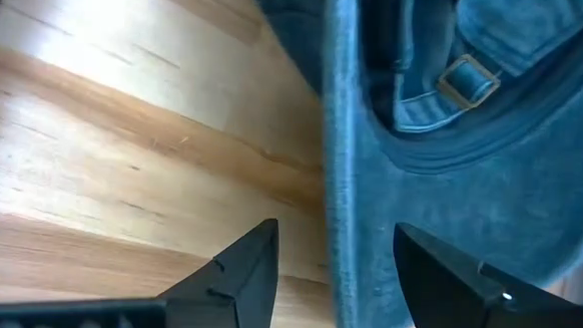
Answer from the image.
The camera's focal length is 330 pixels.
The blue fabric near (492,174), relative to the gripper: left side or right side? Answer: Right.
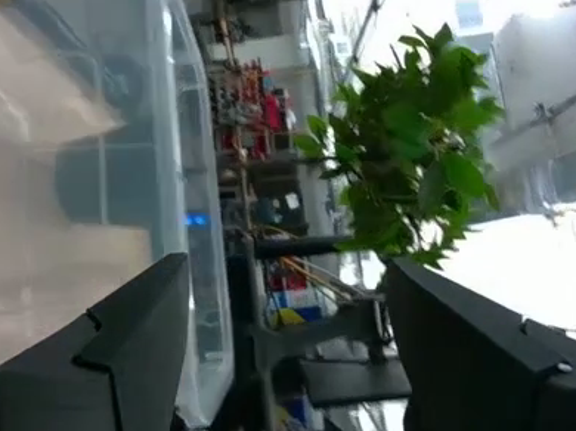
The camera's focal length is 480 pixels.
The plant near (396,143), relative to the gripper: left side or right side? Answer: Right.
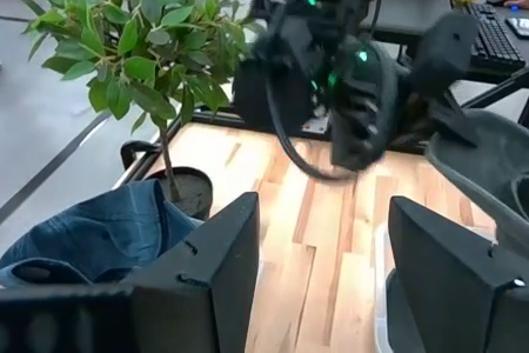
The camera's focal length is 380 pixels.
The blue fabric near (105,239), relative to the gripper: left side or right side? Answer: Left.
